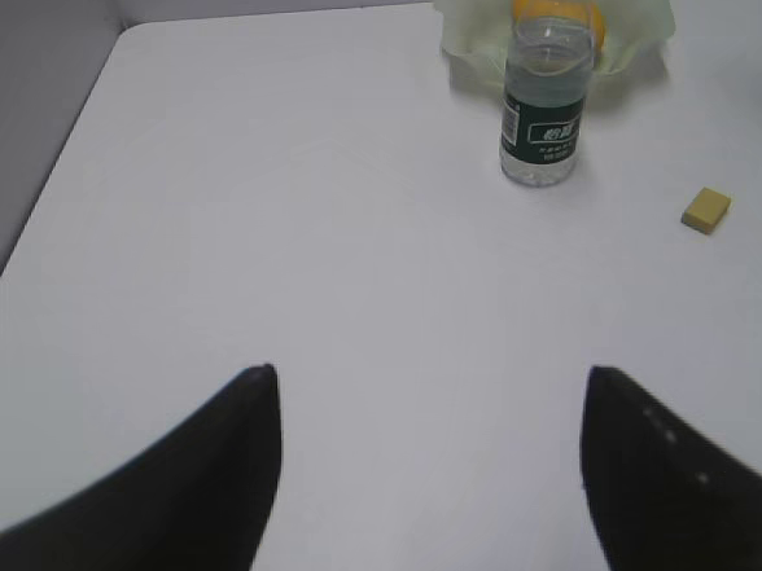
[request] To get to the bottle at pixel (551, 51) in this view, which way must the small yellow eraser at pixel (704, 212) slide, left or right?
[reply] Left
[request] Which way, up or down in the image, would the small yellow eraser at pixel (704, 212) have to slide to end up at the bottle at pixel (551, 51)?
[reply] Up
